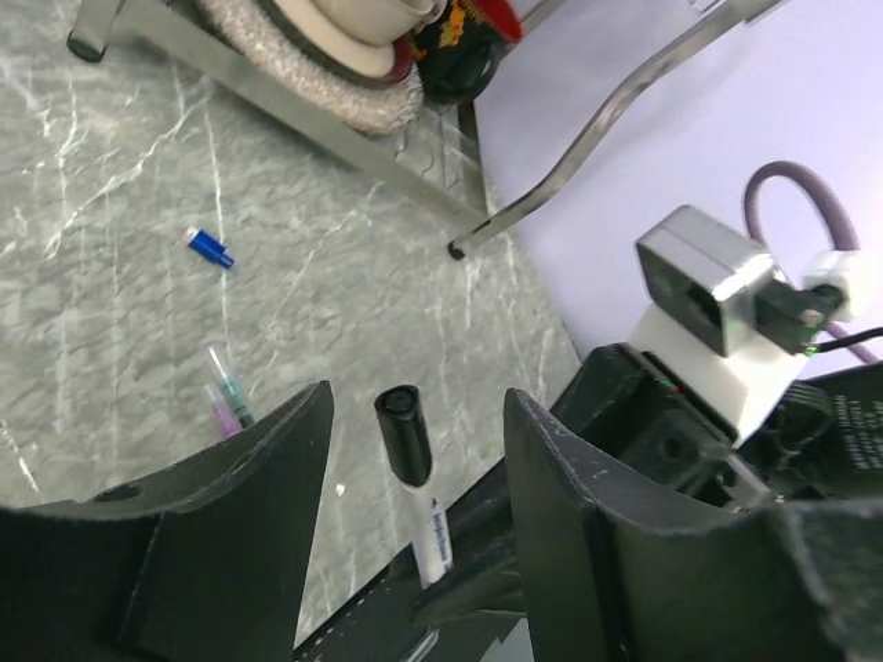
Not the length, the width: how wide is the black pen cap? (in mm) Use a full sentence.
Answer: A grasp on the black pen cap requires a jaw opening of about 12 mm.
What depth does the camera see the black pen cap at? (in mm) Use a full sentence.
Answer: Measured from the camera, the black pen cap is 139 mm away.
